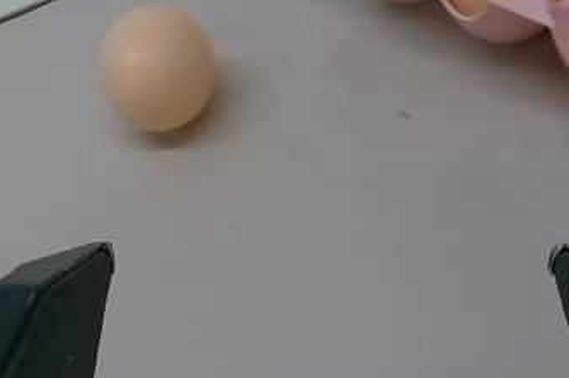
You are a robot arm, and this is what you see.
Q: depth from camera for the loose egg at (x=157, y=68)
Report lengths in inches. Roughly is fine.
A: 8 inches.
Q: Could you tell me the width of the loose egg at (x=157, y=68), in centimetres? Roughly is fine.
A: 4 centimetres.
